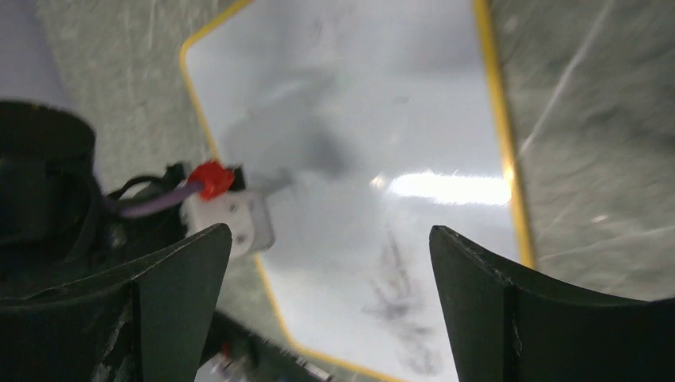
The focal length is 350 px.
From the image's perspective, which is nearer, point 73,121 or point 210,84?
point 73,121

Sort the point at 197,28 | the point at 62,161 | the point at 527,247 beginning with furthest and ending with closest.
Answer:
the point at 197,28
the point at 527,247
the point at 62,161

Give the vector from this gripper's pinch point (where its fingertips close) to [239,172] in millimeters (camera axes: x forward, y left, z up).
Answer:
(77, 63, 30)

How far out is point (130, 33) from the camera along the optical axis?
14.81 inches

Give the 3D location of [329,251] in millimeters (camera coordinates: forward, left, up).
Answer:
(310, 13, -55)

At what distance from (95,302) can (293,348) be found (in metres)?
0.389

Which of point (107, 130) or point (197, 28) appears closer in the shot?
point (197, 28)

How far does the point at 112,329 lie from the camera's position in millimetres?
74

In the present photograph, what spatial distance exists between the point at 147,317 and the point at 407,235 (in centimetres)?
19.1

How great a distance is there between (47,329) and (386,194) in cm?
20.9

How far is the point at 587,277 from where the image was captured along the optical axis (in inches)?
7.44

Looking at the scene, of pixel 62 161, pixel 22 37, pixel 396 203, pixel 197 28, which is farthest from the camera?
pixel 22 37

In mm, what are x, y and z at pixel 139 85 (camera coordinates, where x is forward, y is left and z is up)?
(408, 243, 124)

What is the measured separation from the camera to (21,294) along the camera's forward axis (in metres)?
0.192

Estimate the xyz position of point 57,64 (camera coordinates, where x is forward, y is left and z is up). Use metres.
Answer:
(0.539, 0.451, 0.197)

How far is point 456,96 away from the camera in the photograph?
0.640ft

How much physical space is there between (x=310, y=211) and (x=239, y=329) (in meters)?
0.290

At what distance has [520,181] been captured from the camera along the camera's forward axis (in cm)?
19.2

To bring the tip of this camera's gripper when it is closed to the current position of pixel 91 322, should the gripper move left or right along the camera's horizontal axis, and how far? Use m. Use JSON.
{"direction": "left", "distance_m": 0.044}

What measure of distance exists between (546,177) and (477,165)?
0.118 ft

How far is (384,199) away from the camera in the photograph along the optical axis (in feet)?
0.826

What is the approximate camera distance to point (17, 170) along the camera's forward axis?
0.156 metres

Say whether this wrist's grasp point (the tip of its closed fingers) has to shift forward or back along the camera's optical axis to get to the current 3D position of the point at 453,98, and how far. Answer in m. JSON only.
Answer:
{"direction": "forward", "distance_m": 0.048}

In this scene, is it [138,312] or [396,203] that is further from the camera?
[396,203]

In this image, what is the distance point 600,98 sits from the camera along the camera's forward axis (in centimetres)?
15.8

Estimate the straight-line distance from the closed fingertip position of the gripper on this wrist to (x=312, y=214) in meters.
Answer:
0.159
